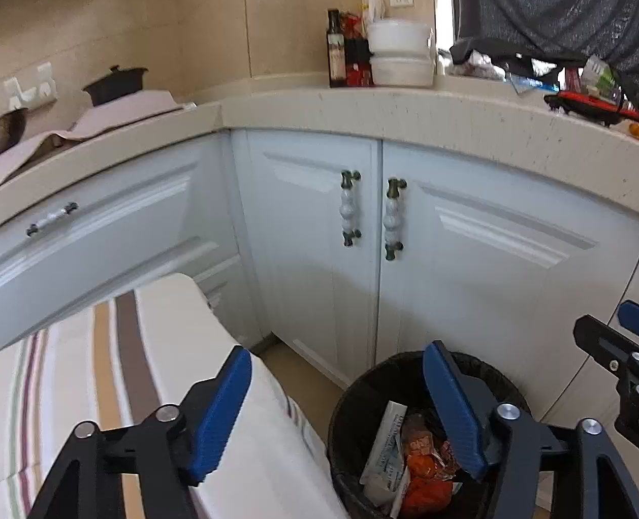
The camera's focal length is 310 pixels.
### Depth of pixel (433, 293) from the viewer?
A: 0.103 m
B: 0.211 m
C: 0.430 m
C

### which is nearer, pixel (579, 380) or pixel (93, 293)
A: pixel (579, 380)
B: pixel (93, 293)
A

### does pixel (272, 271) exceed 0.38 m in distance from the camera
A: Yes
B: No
A

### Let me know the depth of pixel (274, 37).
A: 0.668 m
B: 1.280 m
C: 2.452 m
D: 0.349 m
A

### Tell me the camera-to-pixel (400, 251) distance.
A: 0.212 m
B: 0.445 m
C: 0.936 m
B

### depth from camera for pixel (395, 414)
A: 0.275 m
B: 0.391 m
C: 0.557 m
B

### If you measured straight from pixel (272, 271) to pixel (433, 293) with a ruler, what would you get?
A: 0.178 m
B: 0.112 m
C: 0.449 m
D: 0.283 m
C

